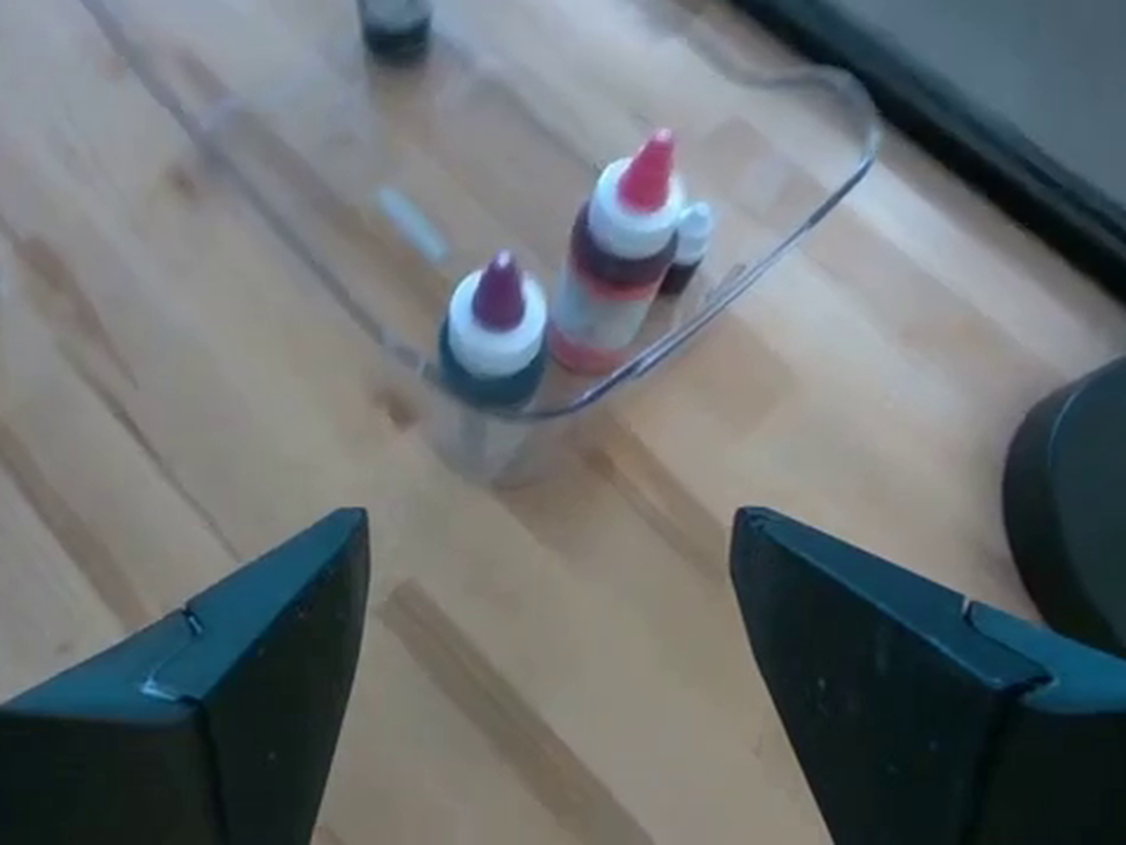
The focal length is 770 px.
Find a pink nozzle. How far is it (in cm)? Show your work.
Position in the image: (648, 172)
Edge pixels: (641, 209), (650, 137)
Size in pixels = √((650 − 641)² + (209 − 137)²) = 73 px
Actual size ≈ 1.7 cm
Depth = focal length × actual size / size in pixels = 770 × 1.7 / 73 = 17.9 cm
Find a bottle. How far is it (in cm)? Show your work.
Position in the image: (622, 249)
Edge pixels: (573, 230), (665, 271)
Size in pixels = √((665 − 573)² + (271 − 230)²) = 101 px
Actual size ≈ 2.7 cm
Depth = focal length × actual size / size in pixels = 770 × 2.7 / 101 = 20.6 cm
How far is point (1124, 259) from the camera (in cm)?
33.8
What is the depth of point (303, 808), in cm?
8.1
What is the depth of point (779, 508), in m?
0.304
